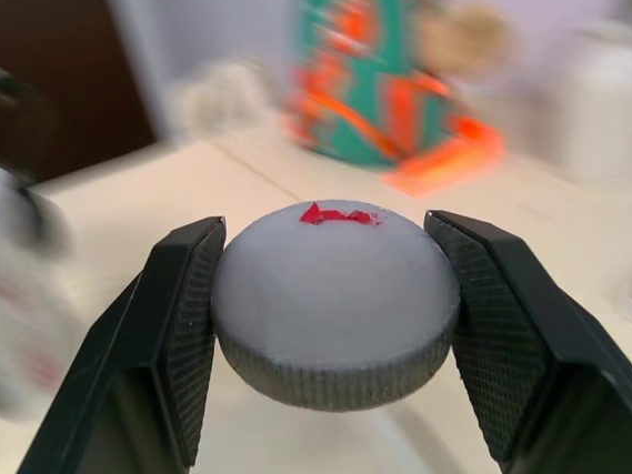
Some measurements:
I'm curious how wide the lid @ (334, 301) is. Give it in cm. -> about 4.4cm
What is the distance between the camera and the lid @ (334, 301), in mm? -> about 75mm
